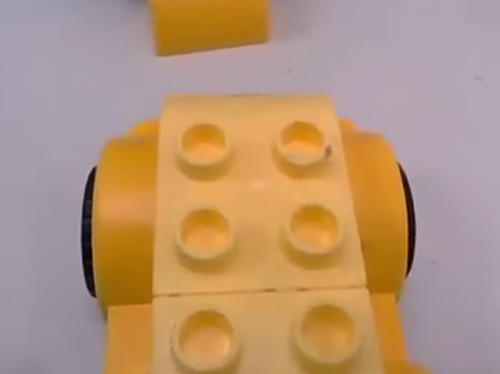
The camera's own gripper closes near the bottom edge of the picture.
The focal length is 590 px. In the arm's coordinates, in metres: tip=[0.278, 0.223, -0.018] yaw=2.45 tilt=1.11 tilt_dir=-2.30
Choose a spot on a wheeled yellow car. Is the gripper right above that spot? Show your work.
Wheeled yellow car: pixel (257, 260)
Where the gripper would land: (270, 361)
Offset right in the image ≈ -0.003 m
Offset up in the image ≈ 0.010 m
Image right, in the arm's axes = (cos(yaw), sin(yaw)) = (cos(2.45), sin(2.45)) = (-0.770, 0.638)
Image up, in the arm's axes = (-sin(yaw), cos(yaw)) = (-0.638, -0.770)
Move = offset right × image right + offset up × image up = -0.003 × (-0.770, 0.638) + 0.010 × (-0.638, -0.770) = (-0.004, -0.010) m
Goal = tip + move = (0.278, 0.223) + (-0.004, -0.010) = (0.274, 0.213) m
Distance to move = √((-0.004)² + (-0.010)²) = 0.011 m
Lined up (within 0.02 m)? 0.011 < 0.02, so yes
